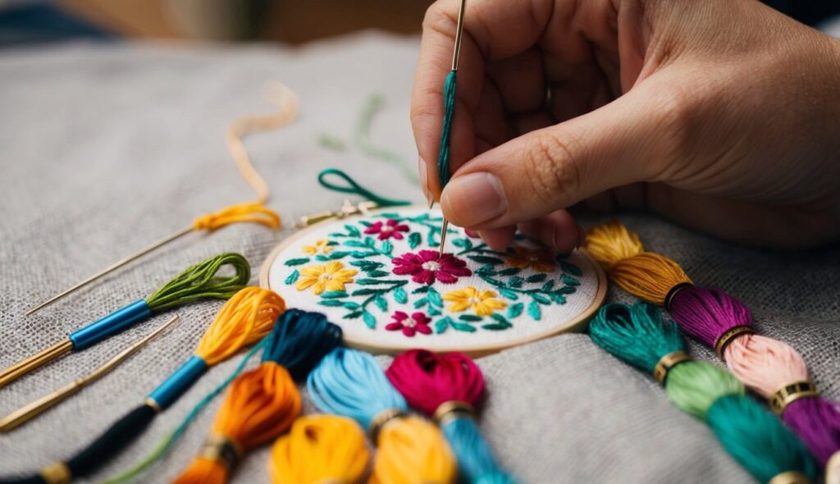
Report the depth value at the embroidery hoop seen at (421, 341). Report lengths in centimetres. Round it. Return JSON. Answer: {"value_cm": 22}
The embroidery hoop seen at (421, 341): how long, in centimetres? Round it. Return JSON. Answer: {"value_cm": 8}
